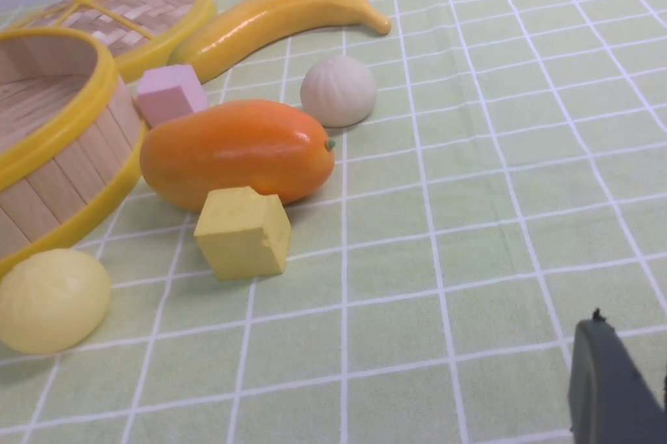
Input: Going by the photo, to move the basket at pixel 61,124 to where the yellow cube at pixel 243,225 is, would you go right or left?
Output: right
Input: In comparison with the basket at pixel 61,124, is the pink cube at pixel 171,98 positioned left or right in the photo?
Output: right
Input: To put the yellow cube at pixel 243,225 at the pink cube at pixel 171,98, which way in the frame must it move? Answer with up or down.
Output: up
Input: Is the yellow cube at pixel 243,225 under 0.12 metres wide?
Output: Yes.
Input: From the yellow cube at pixel 243,225, which vertical direction in the image leads to the basket at pixel 61,124? Say up or down.
Output: up
